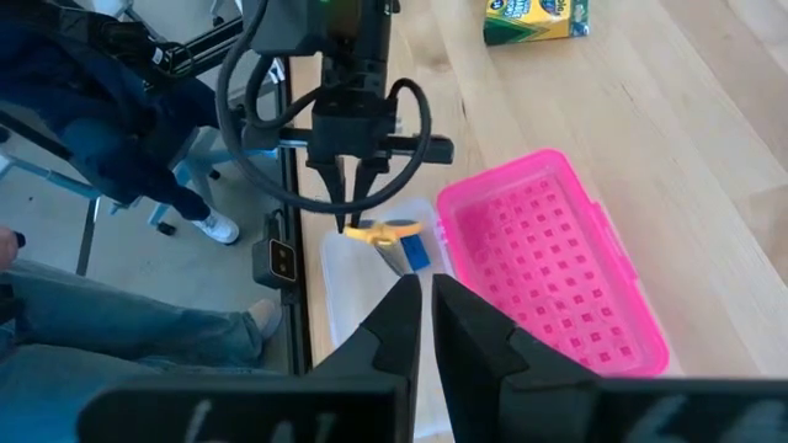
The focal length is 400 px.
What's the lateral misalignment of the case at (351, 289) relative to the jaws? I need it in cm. That's 5.6 cm left.
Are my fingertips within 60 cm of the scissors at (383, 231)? Yes.
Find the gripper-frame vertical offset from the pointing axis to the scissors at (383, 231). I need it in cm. Move 8.7 cm down.
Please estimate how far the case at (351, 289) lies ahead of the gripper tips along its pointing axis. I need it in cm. About 29.2 cm.
